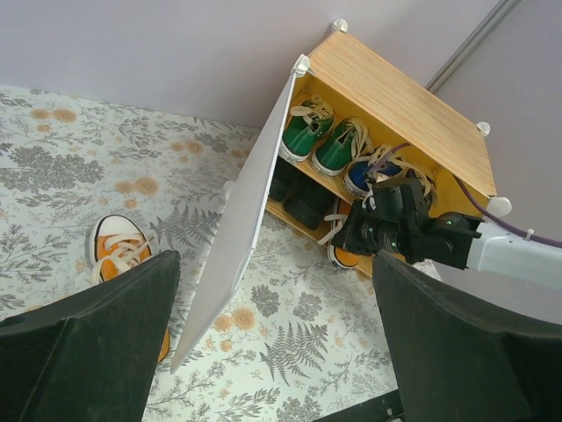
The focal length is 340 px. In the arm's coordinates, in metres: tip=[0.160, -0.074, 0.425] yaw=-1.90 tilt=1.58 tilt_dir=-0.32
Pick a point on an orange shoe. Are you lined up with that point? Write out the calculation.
Orange shoe: at (119, 246)
Where the gripper would land if lowered straight down: (134, 420)
Gap right in the picture ≈ -0.086 m
Gap up in the picture ≈ 0.215 m
Picture right, in the arm's axes = (cos(yaw), sin(yaw)) = (cos(-1.90), sin(-1.90)) = (-0.323, -0.946)
Picture up, in the arm's axes = (-sin(yaw), cos(yaw)) = (0.946, -0.323)
Move = gap right · picture right + gap up · picture up = -0.086 · (-0.323, -0.946) + 0.215 · (0.946, -0.323) = (0.231, 0.012) m
Target = tip + move = (0.160, -0.074) + (0.231, 0.012) = (0.391, -0.062) m
Length of the move = √(0.231² + 0.012²) = 0.231 m
Lined up (within 0.02 m)? 0.231 ≥ 0.02, so no
